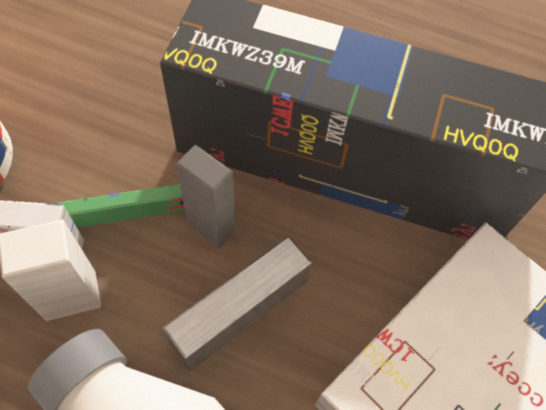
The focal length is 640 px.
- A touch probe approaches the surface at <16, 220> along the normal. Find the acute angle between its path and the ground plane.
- 90°
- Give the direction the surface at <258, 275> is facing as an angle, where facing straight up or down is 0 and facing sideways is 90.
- 0°
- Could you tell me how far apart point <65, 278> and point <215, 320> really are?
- 5 centimeters
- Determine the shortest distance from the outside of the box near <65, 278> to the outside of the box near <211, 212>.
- 4 centimeters
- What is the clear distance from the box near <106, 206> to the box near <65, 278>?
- 2 centimeters
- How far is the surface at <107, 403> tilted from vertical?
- 62°
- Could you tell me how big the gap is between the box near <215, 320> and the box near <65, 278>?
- 3 centimeters
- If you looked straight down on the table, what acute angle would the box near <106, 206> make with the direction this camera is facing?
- 75°
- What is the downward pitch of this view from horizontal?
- 64°
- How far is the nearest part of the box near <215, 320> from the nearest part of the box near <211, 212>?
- 2 centimeters
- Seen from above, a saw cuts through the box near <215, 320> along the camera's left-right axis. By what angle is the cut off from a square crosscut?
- 47°
